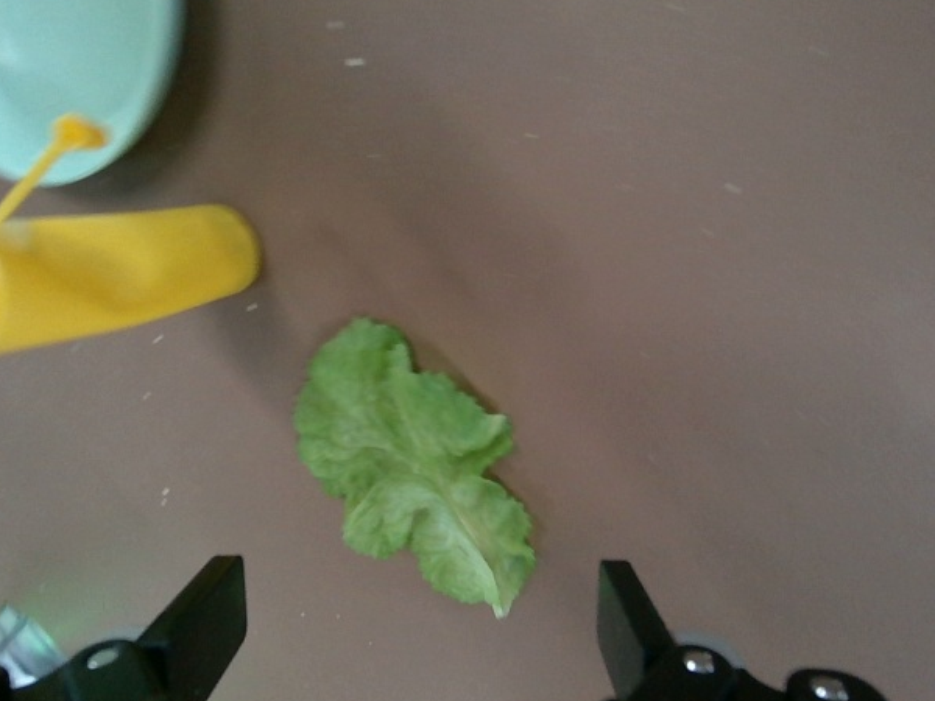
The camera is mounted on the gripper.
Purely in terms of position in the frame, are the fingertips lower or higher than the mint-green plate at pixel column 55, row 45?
Lower

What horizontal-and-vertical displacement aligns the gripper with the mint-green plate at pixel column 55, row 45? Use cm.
Left: 20.2 cm, up: 20.2 cm

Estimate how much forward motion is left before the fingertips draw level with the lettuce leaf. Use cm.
~14.8 cm

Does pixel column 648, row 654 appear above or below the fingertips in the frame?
Below

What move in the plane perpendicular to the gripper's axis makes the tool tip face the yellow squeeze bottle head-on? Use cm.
Left: 12.2 cm, up: 8.1 cm

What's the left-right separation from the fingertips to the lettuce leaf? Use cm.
Left: 2.5 cm

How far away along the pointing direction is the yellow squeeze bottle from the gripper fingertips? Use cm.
~5.0 cm

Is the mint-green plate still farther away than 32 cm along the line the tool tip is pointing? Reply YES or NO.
NO

